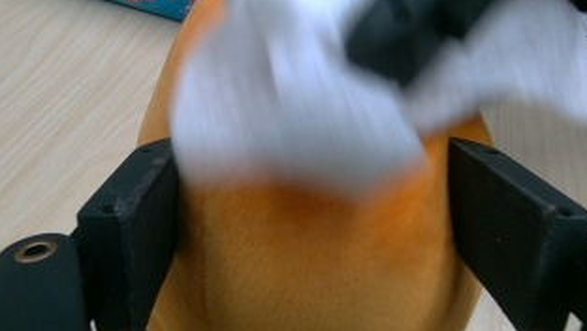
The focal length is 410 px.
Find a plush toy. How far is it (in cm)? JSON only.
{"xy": [318, 277], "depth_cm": 7.6}
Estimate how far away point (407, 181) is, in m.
0.082
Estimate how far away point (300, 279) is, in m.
0.076
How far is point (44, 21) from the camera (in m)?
0.306
